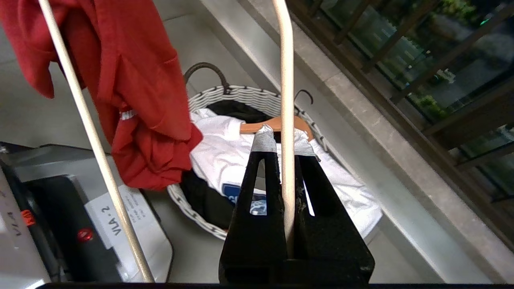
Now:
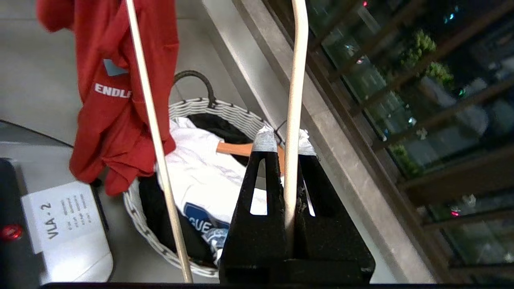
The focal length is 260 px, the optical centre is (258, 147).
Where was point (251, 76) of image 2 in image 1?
[257, 56]
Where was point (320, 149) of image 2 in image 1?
[339, 112]
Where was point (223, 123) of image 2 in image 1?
[241, 105]
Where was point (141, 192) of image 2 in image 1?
[181, 182]
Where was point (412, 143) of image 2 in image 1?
[435, 87]
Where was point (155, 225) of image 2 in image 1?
[199, 208]
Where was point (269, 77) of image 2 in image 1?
[276, 53]
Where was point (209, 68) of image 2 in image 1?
[216, 59]
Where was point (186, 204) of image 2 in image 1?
[223, 185]
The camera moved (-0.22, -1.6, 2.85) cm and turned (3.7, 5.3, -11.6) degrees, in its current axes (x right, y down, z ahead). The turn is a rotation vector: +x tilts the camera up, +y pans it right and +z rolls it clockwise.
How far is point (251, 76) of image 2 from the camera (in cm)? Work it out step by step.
Same point in image 1: (257, 56)
Lens distortion: small
Corrected for the turn = (257, 56) rotated by (-3.7, -5.3, 11.6) degrees = (250, 73)
Disparity in y = 73 - 76 = -3 px, too small to triangulate
Estimated depth ≈ 101.0 cm
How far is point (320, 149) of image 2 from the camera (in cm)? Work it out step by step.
Same point in image 1: (339, 112)
Lens distortion: small
Corrected for the turn = (339, 112) rotated by (-3.7, -5.3, 11.6) degrees = (317, 144)
Disparity in y = 144 - 149 = -5 px, too small to triangulate
Estimated depth ≈ 80.0 cm
